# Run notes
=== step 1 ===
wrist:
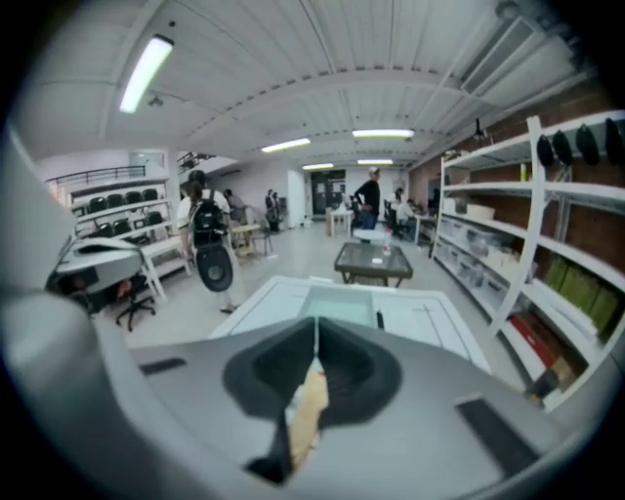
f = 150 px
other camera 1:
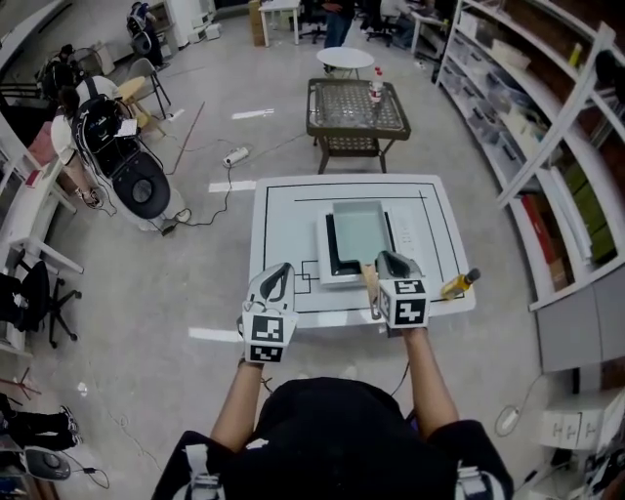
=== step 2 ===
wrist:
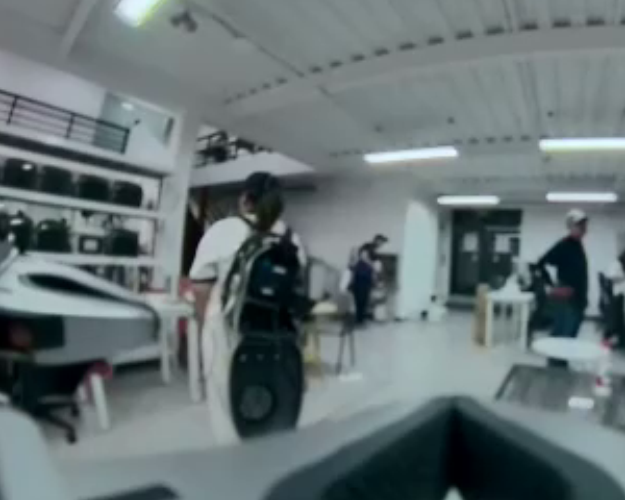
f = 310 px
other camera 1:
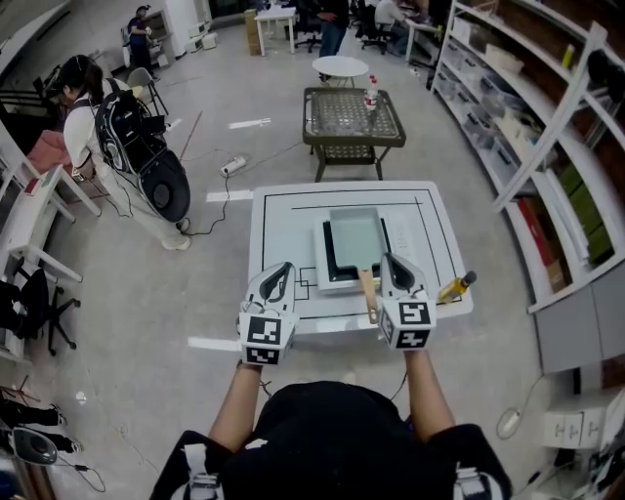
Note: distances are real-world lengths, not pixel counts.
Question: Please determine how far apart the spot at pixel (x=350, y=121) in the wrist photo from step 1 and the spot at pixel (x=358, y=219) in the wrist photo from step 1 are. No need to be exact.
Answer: 265 cm

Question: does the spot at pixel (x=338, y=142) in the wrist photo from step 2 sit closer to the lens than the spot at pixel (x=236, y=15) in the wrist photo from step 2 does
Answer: No

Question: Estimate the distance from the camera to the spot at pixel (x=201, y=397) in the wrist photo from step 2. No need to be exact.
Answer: 259 cm

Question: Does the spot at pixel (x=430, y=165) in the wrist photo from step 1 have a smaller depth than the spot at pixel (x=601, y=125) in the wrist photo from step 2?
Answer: No

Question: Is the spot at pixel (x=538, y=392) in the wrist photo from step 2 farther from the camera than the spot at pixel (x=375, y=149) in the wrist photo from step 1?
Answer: No

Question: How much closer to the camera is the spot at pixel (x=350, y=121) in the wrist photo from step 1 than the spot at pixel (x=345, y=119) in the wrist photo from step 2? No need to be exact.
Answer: 125 cm

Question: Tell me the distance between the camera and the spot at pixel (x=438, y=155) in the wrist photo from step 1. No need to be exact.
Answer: 283 cm

